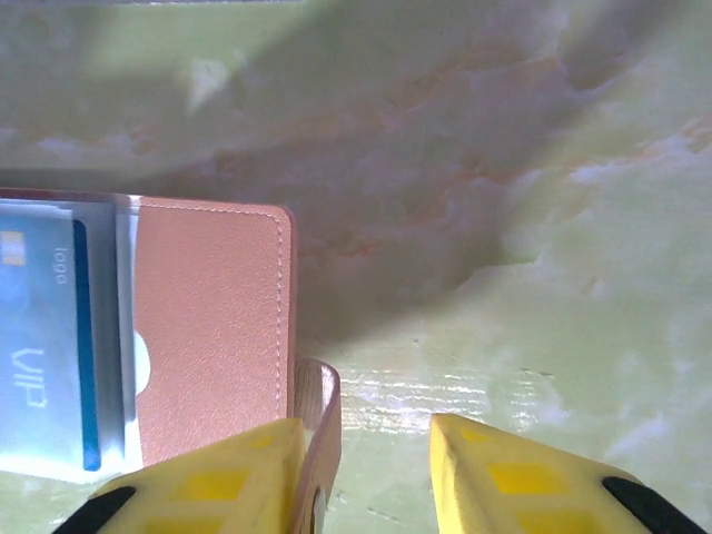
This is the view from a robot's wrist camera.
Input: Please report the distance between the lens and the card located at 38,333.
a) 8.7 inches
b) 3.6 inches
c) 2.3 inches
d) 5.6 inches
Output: d
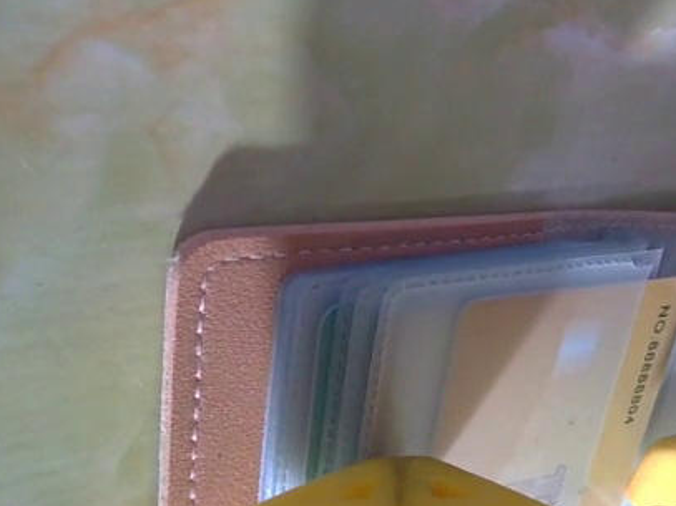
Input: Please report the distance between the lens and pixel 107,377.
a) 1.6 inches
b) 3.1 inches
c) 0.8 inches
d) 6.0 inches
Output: b
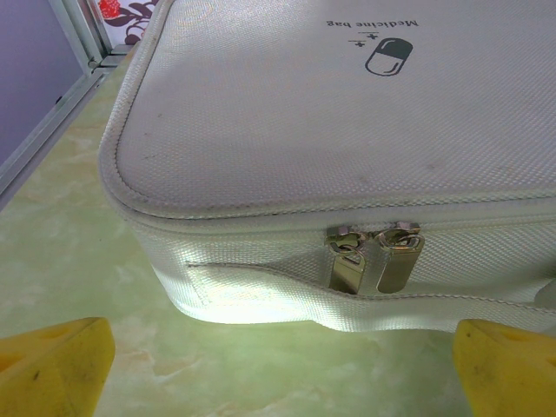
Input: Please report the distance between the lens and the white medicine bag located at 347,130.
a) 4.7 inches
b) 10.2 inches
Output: a
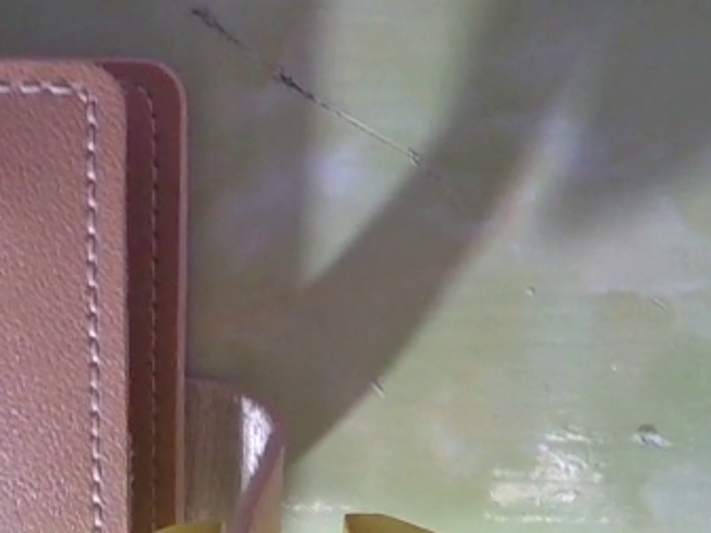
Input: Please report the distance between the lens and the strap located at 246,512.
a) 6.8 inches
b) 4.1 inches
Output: b
